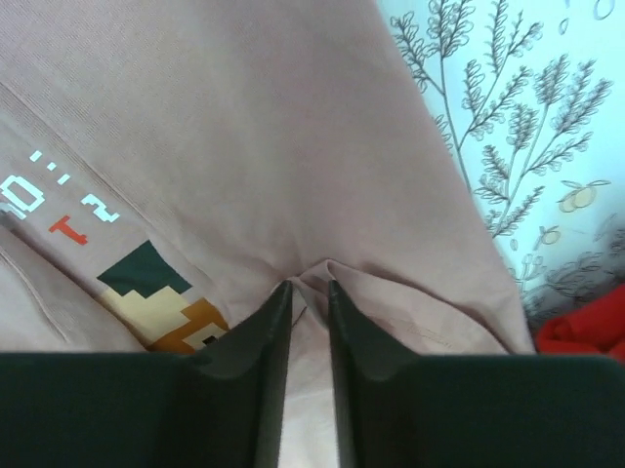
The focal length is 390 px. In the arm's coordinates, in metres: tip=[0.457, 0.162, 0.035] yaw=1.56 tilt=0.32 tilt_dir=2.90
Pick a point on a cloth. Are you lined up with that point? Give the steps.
Cloth: pixel (593, 331)
Going straight down, the gripper lands at: (307, 268)
Gap right in the picture ≈ 0.117 m
Gap up in the picture ≈ -0.022 m
Picture right, in the arm's axes = (cos(yaw), sin(yaw)) = (cos(1.56), sin(1.56)) = (0.011, 1.000)
Picture up, in the arm's axes = (-sin(yaw), cos(yaw)) = (-1.000, 0.011)
Move = gap right × picture right + gap up × picture up = 0.117 × (0.011, 1.000) + (-0.022) × (-1.000, 0.011) = (0.023, 0.117) m
Target = tip + move = (0.457, 0.162) + (0.023, 0.117) = (0.480, 0.279) m
Length of the move = √(0.023² + 0.117²) = 0.119 m
Lined up (within 0.02 m)? 0.119 ≥ 0.02, so no
